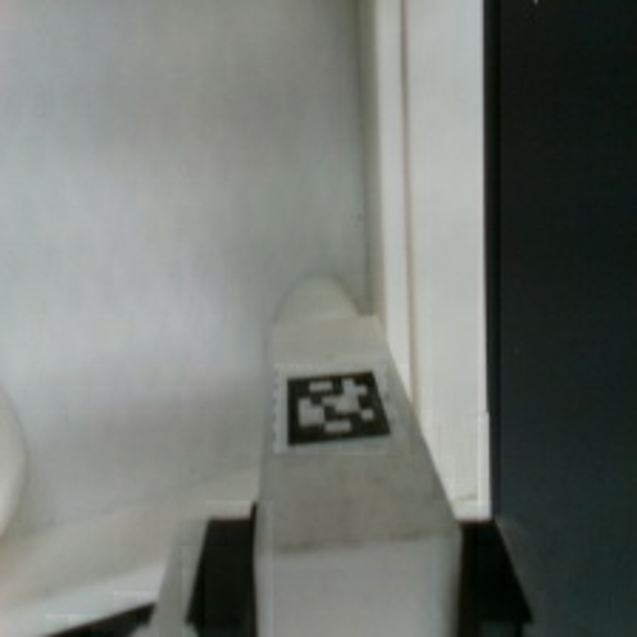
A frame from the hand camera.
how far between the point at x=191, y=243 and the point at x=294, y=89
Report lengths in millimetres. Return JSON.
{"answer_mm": 42}

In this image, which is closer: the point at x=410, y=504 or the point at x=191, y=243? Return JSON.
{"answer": "point at x=410, y=504"}

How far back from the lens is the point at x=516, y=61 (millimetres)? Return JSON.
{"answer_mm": 147}

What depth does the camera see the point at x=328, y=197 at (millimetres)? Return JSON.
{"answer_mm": 144}

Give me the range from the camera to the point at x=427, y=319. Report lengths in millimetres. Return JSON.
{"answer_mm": 129}

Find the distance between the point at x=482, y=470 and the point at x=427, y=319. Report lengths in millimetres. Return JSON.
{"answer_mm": 34}

